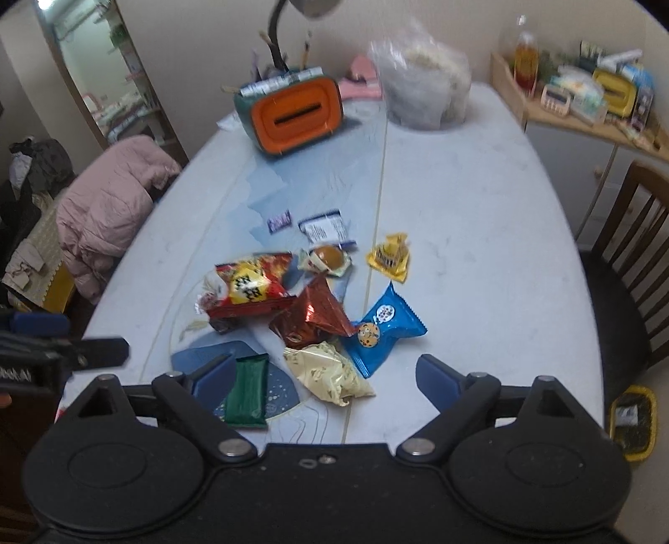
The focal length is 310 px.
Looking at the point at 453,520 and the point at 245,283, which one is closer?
the point at 453,520

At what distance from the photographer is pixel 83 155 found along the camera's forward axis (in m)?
1.471

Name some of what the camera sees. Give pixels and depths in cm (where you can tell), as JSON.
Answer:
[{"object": "pink jacket", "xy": [109, 209], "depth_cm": 83.7}, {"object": "brown foil bag", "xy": [314, 320], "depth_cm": 30.9}, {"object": "clear plastic bag", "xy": [426, 87]}, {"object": "wooden chair", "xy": [627, 260]}, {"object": "small yellow packet", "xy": [388, 255], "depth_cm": 37.7}, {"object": "cluttered shelf", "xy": [586, 96]}]

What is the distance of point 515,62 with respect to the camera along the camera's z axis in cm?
53.4

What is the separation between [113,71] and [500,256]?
4.042 metres

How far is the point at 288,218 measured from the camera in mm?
476

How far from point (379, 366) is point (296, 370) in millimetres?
92

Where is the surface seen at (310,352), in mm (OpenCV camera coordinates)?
(-18, 66, 299)

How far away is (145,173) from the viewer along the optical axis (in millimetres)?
941

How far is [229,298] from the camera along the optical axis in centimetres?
34.9

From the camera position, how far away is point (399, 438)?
0.282m

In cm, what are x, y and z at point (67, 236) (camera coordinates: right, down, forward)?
(-95.6, -17.9, 82.6)

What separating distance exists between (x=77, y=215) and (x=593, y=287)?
1680 millimetres

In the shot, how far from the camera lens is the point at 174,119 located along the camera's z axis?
1.093m

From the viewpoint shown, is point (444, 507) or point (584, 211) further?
point (584, 211)

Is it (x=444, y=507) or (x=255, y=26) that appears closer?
(x=444, y=507)

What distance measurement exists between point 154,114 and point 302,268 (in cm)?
313.7

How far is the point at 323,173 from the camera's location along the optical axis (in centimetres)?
54.7
